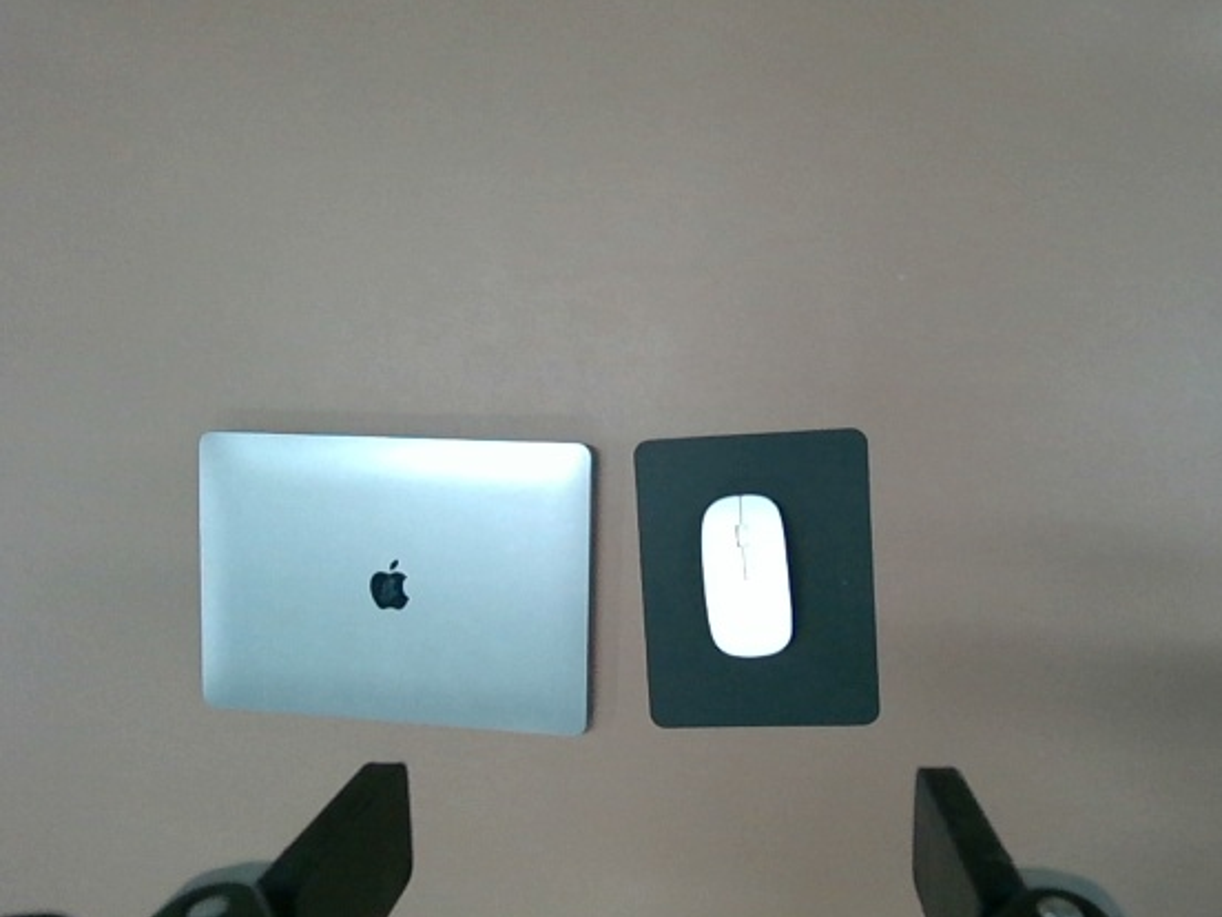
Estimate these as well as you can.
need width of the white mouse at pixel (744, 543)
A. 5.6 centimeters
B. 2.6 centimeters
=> A
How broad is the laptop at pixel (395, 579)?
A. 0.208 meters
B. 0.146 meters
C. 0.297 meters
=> A
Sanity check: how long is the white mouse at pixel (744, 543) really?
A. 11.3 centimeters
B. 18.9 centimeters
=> A
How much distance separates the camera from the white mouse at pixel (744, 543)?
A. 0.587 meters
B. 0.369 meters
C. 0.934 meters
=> A
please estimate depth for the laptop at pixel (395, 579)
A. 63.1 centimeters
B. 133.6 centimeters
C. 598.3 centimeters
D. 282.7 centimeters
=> A
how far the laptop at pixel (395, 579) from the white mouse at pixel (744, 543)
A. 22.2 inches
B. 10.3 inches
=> B
